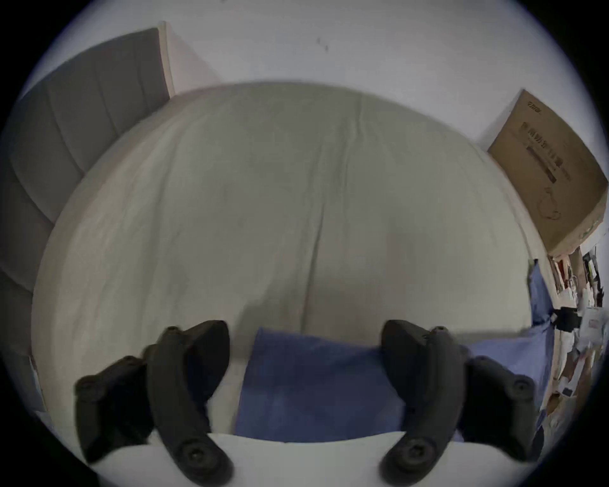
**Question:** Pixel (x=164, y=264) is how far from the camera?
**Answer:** 11.3 centimeters

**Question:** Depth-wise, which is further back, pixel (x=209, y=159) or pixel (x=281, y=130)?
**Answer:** Pixel (x=281, y=130)

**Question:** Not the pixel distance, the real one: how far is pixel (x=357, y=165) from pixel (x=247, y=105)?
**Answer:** 25.7 centimeters

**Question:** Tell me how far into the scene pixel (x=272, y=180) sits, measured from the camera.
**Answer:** 16.5 centimeters

